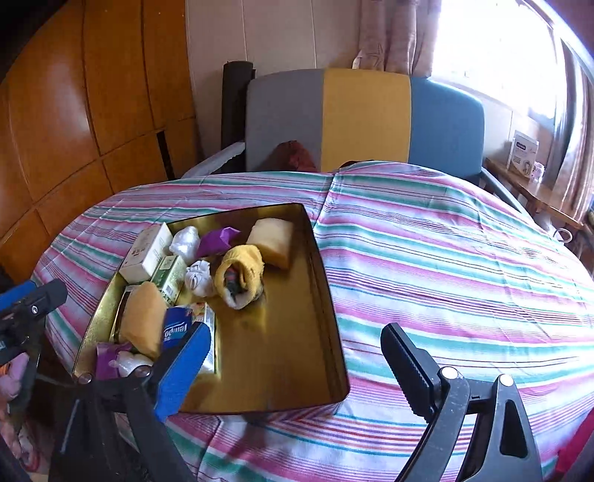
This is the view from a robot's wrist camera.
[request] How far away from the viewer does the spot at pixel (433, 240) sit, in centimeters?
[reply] Somewhere near 34.0 centimetres.
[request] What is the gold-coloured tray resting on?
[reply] The gold-coloured tray is resting on a table covered with a striped cloth.
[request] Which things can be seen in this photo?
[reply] In view are a gold tray holding small boxes, sponges, crumpled wrappers and a rolled yellow cloth, plus a striped tablecloth, a chair, curtains, a window, a small side table and black gripper parts.
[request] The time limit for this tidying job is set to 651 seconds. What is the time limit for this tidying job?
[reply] The time limit for this tidying job is 651 seconds.
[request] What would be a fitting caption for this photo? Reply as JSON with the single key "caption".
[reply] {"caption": "A gold tray of small household items on a striped tablecloth, seen between black grippers"}
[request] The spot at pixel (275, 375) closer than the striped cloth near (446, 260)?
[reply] yes
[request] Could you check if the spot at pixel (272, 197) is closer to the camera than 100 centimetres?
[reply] yes
